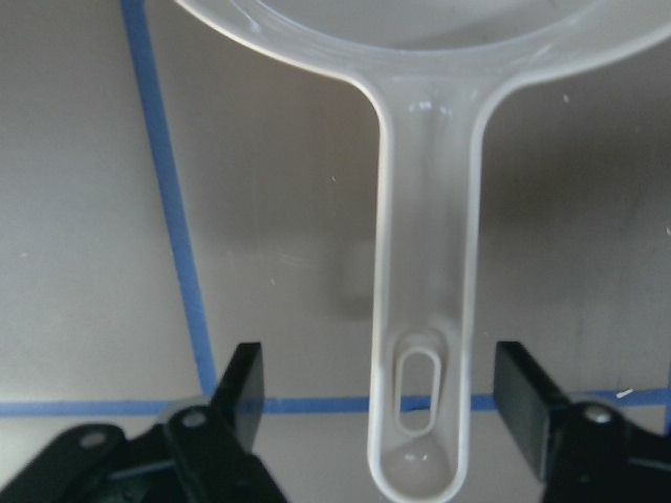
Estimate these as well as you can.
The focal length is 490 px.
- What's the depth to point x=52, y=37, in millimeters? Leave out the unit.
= 208
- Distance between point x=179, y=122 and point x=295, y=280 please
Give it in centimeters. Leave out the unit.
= 8.8
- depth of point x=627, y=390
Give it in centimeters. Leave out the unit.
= 24.2
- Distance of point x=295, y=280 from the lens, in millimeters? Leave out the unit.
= 235
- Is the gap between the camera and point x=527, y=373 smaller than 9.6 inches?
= Yes.
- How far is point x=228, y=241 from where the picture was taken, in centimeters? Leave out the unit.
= 23.1
